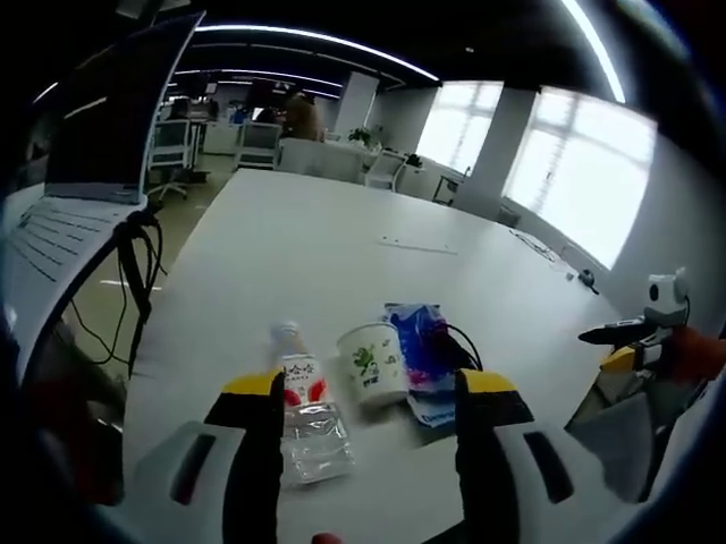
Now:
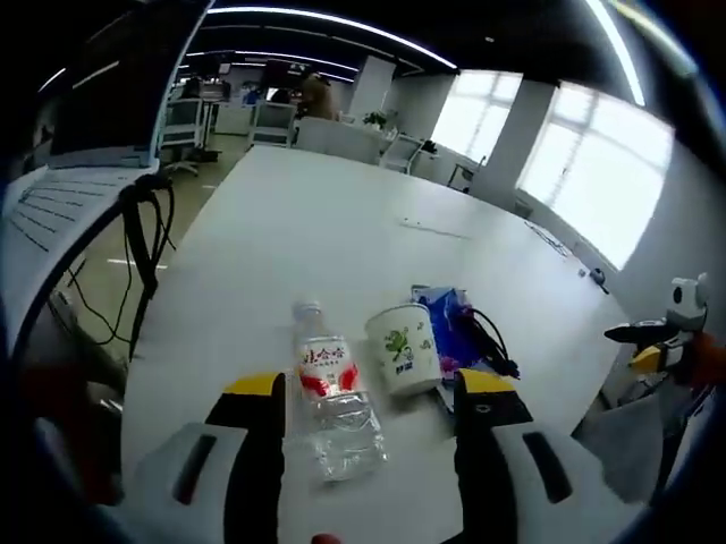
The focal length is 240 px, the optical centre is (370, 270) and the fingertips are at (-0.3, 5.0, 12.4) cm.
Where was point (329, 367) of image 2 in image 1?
[300, 381]
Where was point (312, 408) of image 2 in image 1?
[286, 417]
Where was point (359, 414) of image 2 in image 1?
[326, 422]
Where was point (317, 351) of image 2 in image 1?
[289, 368]
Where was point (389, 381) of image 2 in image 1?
[358, 393]
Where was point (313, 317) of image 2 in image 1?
[289, 338]
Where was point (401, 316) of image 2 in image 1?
[368, 334]
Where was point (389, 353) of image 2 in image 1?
[357, 368]
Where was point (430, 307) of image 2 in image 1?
[400, 324]
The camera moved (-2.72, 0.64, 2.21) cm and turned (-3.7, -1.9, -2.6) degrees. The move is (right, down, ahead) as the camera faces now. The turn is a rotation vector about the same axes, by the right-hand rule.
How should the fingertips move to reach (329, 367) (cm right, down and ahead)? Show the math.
Match in image 1: (300, 381)
Lens distortion: too large to triangulate
Depth by eye ≈ 17.2 cm
Right of the camera ≈ -3.1 cm
Down from the camera ≈ 7.5 cm
Offset = (right, down, depth) - fingertips = (-3.1, 7.5, 17.2) - (-0.3, 5.0, 12.4) = (-2.8, 2.5, 4.8) cm
Is that point where the fingertips would close? no
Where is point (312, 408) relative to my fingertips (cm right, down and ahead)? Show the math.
Match in image 1: (286, 417)
Lens distortion: too large to triangulate
Depth by eye ≈ 15.7 cm
Right of the camera ≈ -4.4 cm
Down from the camera ≈ 10.5 cm
Offset = (right, down, depth) - fingertips = (-4.4, 10.5, 15.7) - (-0.3, 5.0, 12.4) = (-4.1, 5.5, 3.3) cm
Is that point where the fingertips would close? no
